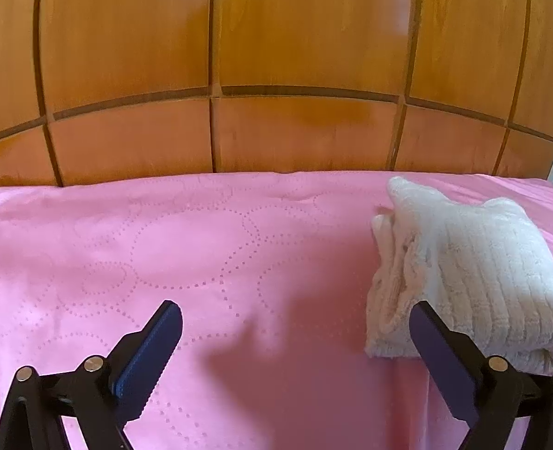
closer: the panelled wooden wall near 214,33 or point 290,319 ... point 290,319
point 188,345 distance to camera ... 22.7 cm
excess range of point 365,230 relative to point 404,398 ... 19.9 cm
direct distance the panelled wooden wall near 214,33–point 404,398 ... 56.6 cm
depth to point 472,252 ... 20.9 cm
